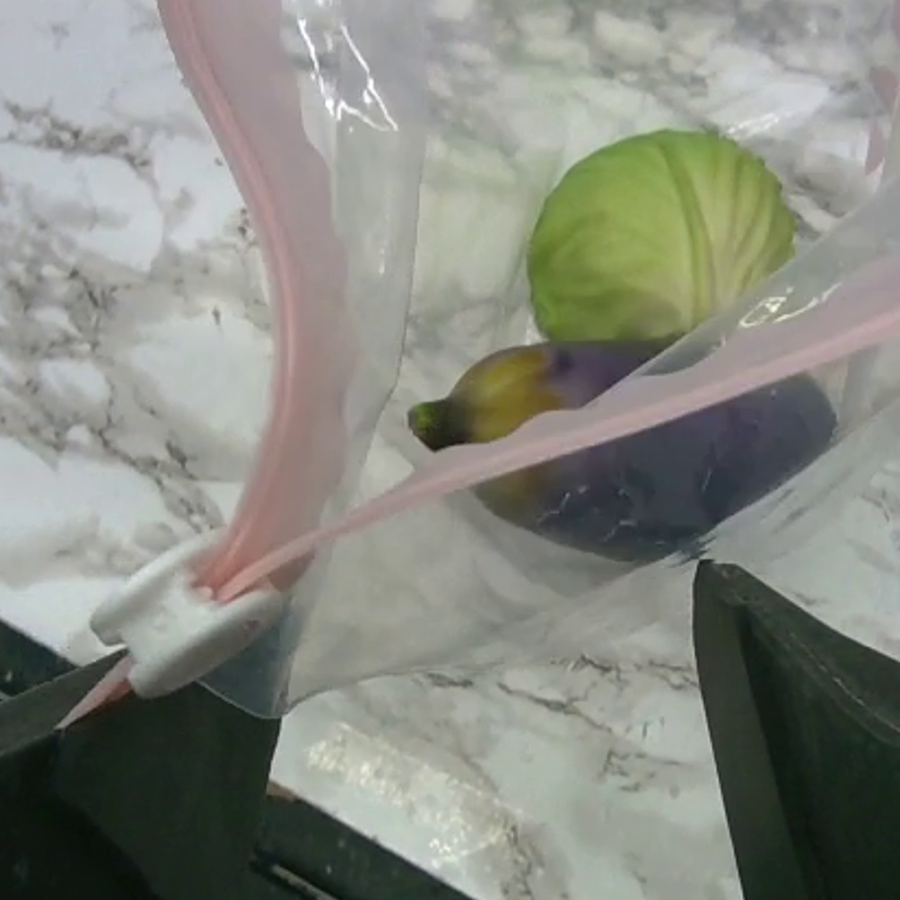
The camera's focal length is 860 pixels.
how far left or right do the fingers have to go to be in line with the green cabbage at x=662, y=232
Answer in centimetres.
right: 5.0

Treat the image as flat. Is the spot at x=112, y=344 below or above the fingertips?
above

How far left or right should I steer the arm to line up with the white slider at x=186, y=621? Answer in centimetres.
left: 3.5

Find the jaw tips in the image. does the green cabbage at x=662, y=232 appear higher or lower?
higher

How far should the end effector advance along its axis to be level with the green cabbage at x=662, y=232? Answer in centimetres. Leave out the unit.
16.3

